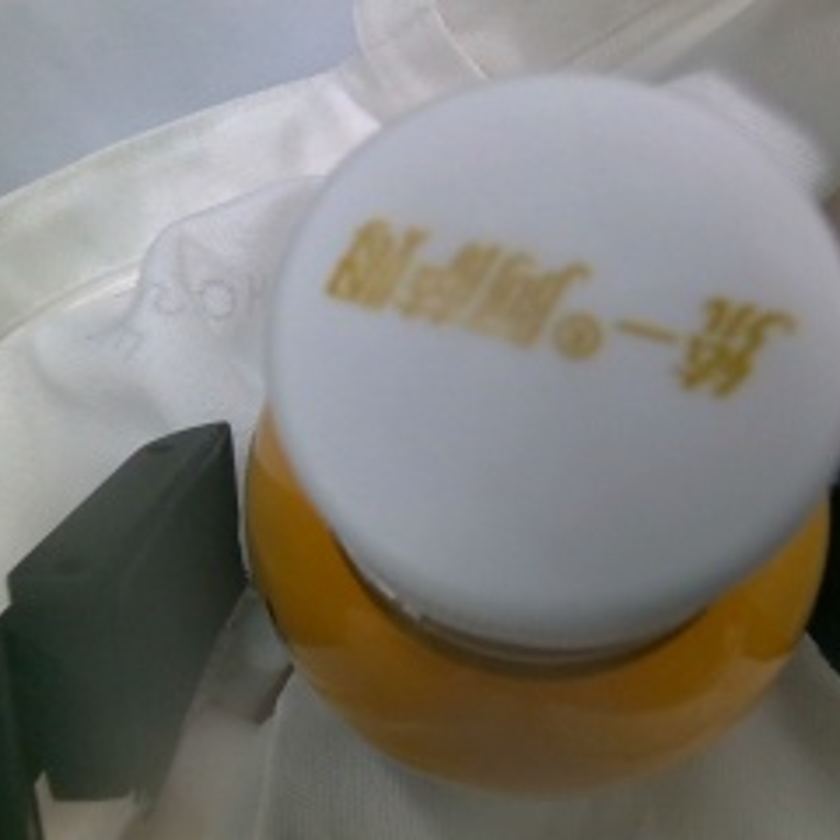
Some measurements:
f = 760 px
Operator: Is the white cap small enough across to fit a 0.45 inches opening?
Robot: no
